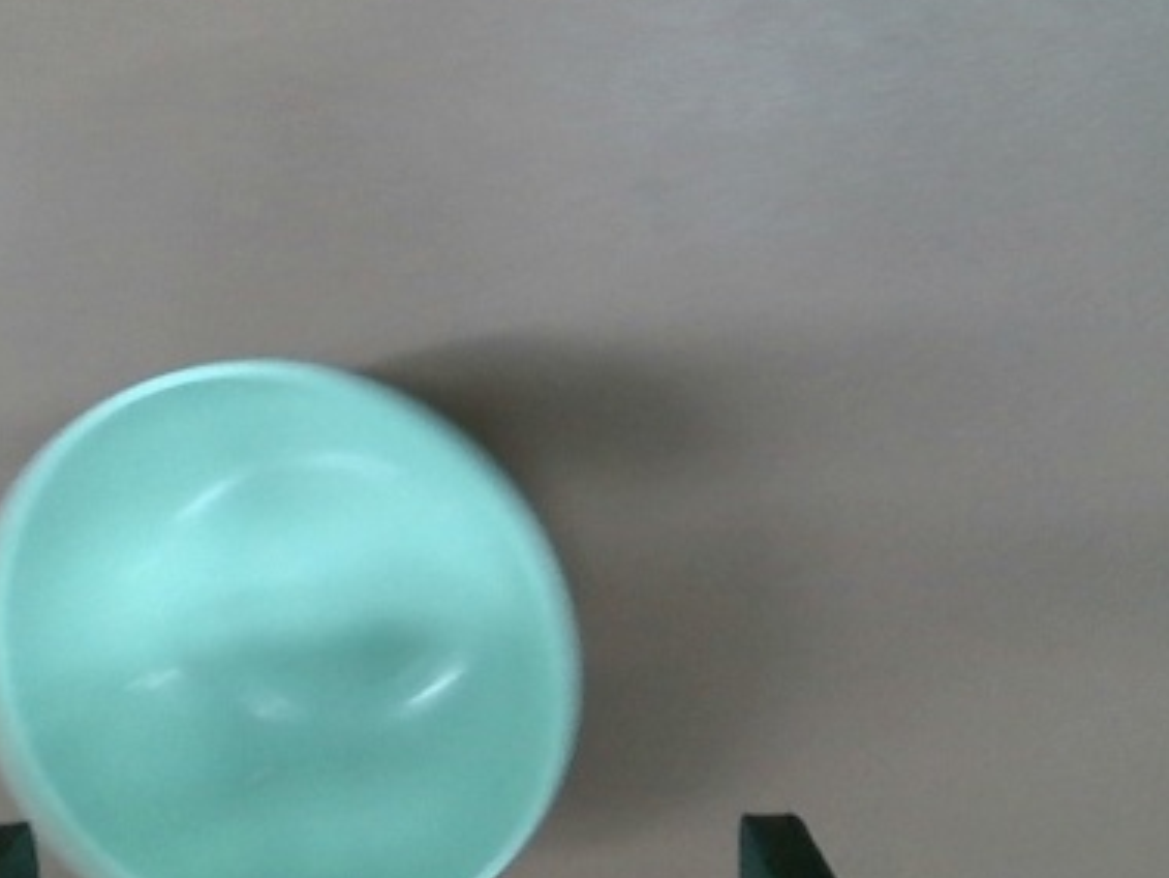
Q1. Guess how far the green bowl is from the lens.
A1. Approximately 30.7 cm.

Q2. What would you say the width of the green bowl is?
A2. Approximately 13.8 cm.

